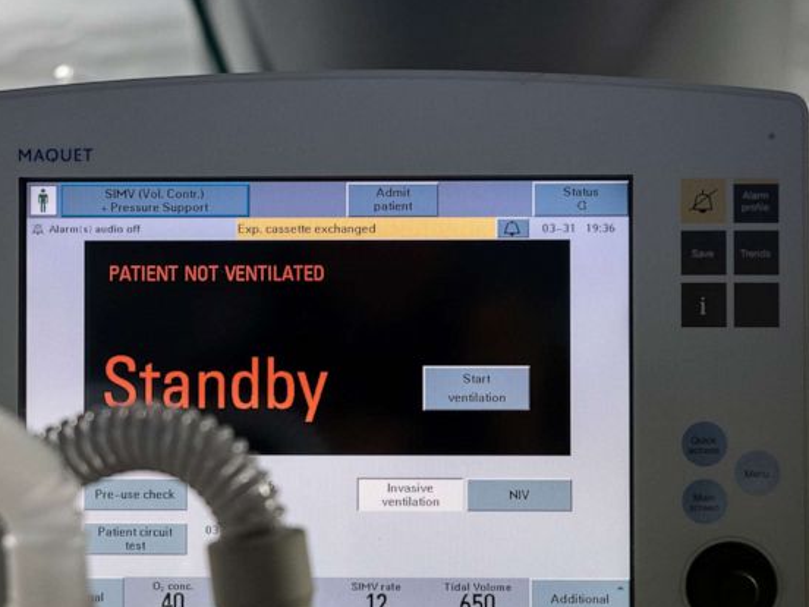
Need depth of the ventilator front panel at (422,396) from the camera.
About 31.7in from the camera.
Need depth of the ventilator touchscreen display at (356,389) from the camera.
About 31.7in from the camera.
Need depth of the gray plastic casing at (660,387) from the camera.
About 31.8in from the camera.
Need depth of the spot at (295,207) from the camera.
About 32.0in from the camera.
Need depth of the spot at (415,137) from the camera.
About 32.0in from the camera.
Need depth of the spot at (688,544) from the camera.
About 31.8in from the camera.
